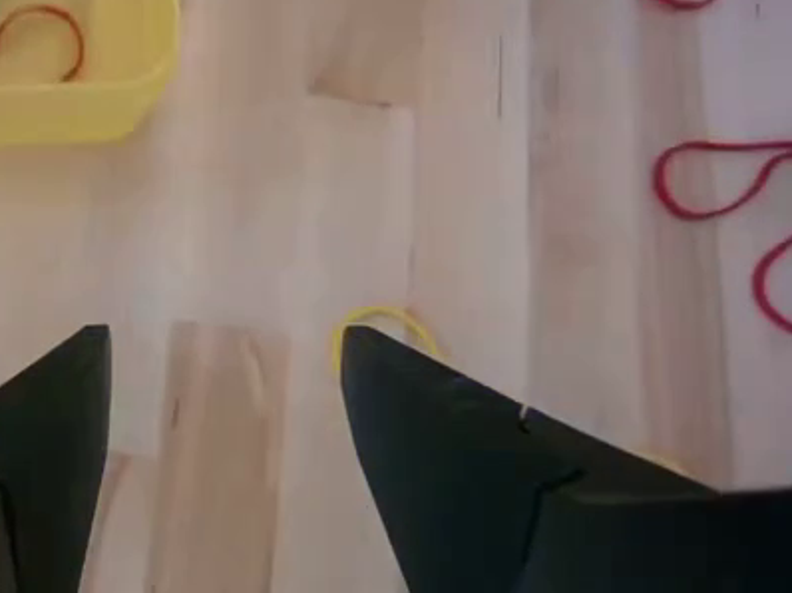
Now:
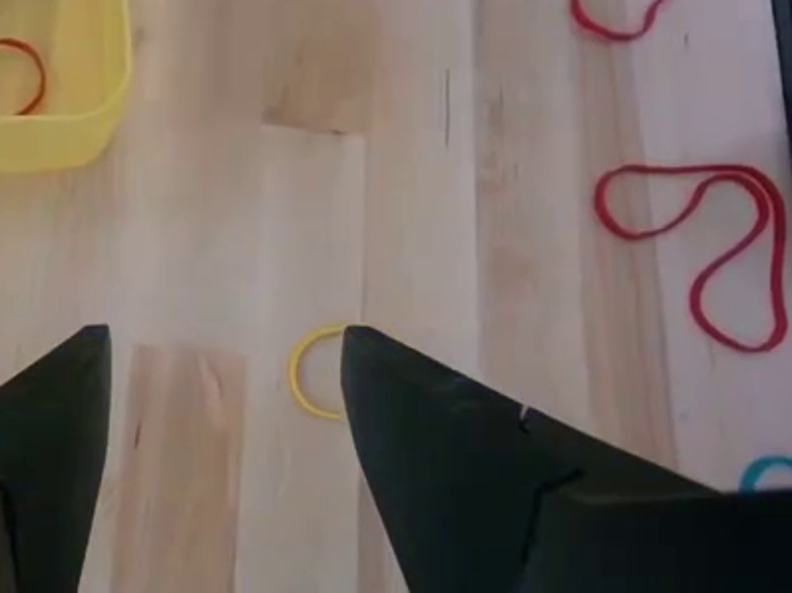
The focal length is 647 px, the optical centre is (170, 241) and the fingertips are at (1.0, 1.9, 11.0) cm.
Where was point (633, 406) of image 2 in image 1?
[688, 393]
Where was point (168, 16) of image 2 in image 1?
out of view
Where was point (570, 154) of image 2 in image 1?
[629, 129]
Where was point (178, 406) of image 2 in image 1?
[217, 387]
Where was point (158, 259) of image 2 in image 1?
[199, 235]
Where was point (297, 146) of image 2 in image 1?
[343, 118]
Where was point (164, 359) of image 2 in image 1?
[204, 338]
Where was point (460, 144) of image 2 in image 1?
[513, 117]
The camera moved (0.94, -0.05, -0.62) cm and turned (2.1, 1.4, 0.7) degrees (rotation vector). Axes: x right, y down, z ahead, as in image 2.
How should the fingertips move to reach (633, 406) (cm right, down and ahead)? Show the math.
Match in image 1: (688, 393)
Lens distortion: small
Without the rotation = (688, 393) rotated by (-2.1, -1.4, -0.7) degrees = (669, 409)
Disparity in x = 669 - 633 = 36 px
Pixels from centre = 669 - 170 = 499 px
Depth = (focal length · move right - pixels from centre · move ahead) / disparity = (647 · 0.94 - 499 · (-0.62)) / 36 = (608.18 - (-309.38)) / 36 = 917.56 / 36 = 25.5 cm
Right of the camera ≈ 18.5 cm
Down from the camera ≈ 6.6 cm
Offset = (right, down, depth) - fingertips = (18.5, 6.6, 25.5) - (1.0, 1.9, 11.0) = (17.5, 4.7, 14.5) cm
Is that point where the fingertips would close? no
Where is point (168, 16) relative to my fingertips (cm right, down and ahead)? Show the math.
Match in image 1: out of view, so can't triangulate
Depth ≈ 26.8 cm
Right of the camera = (x - centre x) · depth / focal length = (168 - 170) · 26.8 / 647 = -0.1 cm
Down from the camera = (y - centre y) · depth / focal length = (16 - 241) · 26.8 / 647 = -9.3 cm
Offset = (right, down, depth) - fingertips = (-0.1, -9.3, 26.8) - (1.0, 1.9, 11.0) = (-1.1, -11.2, 15.8) cm
Is that point where the fingertips would close? no
